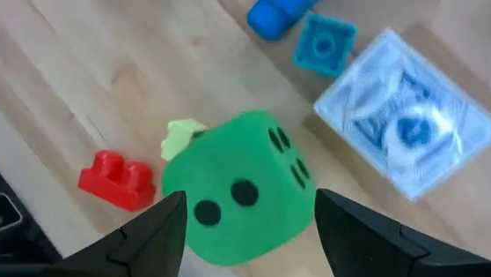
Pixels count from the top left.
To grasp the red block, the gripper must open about 0.038 m.
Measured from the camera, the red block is 0.257 m away.
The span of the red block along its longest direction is 0.062 m.
